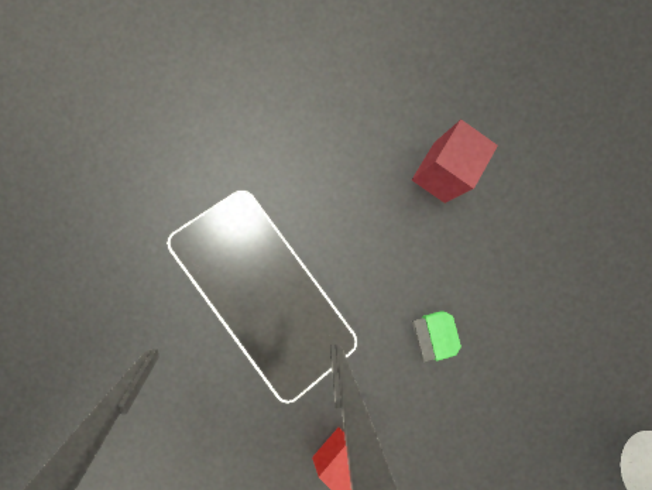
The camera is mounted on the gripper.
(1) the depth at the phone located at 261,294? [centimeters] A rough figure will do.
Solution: about 26cm
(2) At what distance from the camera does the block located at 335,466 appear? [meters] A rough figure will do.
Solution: about 0.23m
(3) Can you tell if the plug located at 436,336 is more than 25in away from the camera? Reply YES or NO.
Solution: NO
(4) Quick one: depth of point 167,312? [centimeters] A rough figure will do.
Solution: about 25cm
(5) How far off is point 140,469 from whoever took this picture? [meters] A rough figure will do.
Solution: about 0.24m
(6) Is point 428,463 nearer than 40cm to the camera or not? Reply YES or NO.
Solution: YES
